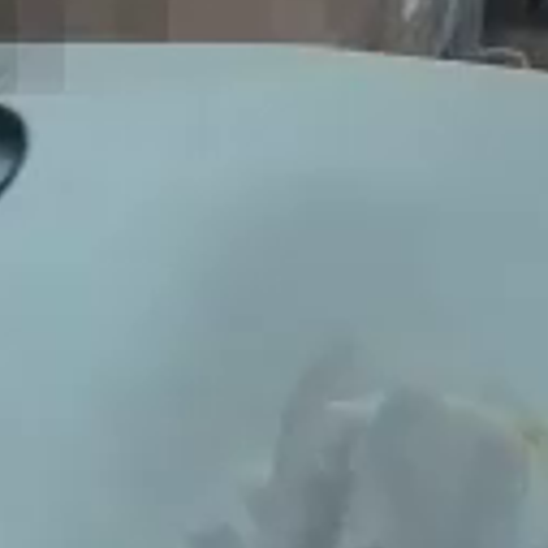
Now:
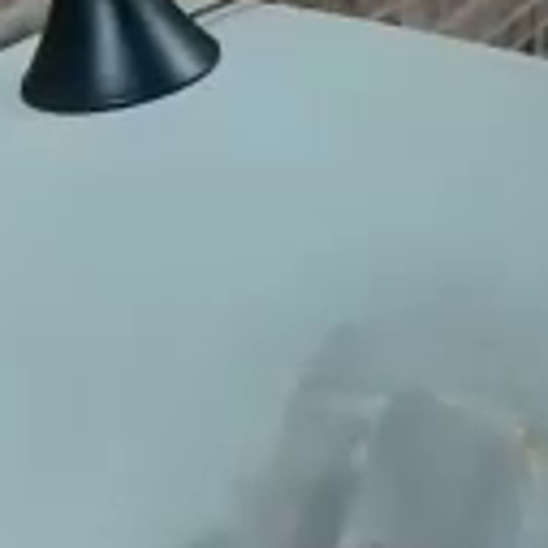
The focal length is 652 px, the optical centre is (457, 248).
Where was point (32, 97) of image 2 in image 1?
out of view
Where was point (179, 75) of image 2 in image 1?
out of view
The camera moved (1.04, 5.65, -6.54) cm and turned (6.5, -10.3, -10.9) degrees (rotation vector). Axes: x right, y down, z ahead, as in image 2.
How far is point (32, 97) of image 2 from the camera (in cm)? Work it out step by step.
Same point in image 1: out of view, so can't triangulate
Depth ≈ 26.0 cm
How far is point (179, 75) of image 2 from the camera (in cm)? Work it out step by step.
Same point in image 1: out of view, so can't triangulate
Depth ≈ 27.4 cm
